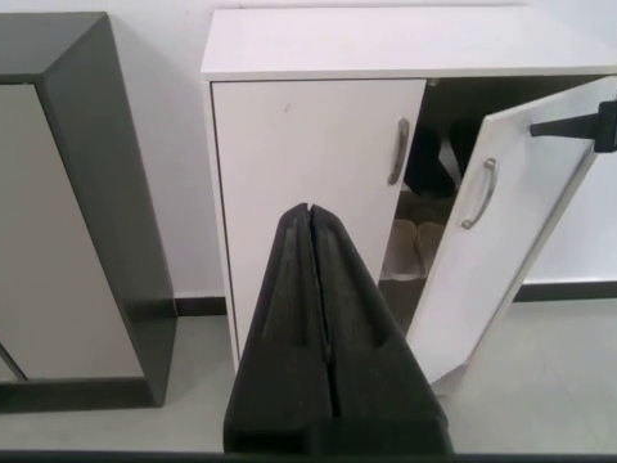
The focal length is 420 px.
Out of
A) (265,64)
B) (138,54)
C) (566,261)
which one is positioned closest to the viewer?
(265,64)

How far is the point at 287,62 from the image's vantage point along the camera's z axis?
50.7cm

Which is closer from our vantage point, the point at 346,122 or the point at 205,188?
the point at 346,122

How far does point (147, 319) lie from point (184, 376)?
219mm

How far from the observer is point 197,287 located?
1.033 meters

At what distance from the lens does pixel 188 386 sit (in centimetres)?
93.2

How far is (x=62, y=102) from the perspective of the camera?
0.480m

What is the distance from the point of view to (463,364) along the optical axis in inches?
34.67

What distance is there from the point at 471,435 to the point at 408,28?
32.09 inches

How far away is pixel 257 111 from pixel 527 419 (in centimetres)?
90.0

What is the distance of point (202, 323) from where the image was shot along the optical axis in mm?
1071

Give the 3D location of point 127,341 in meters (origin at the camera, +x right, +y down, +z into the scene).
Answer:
(-0.328, 0.199, 0.724)

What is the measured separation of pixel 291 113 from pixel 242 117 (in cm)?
6.1

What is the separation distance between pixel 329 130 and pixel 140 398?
696mm

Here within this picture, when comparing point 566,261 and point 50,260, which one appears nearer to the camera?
point 50,260

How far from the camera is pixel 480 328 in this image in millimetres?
808

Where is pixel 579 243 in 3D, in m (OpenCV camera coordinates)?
(0.687, 0.031, 1.107)

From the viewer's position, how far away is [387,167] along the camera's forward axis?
574mm

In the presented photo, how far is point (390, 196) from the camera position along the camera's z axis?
601 millimetres

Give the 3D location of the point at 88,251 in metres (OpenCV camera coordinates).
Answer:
(-0.324, 0.029, 0.584)

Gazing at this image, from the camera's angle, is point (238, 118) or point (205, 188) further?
point (205, 188)

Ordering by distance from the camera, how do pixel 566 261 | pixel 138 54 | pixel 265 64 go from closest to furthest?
pixel 265 64 → pixel 138 54 → pixel 566 261
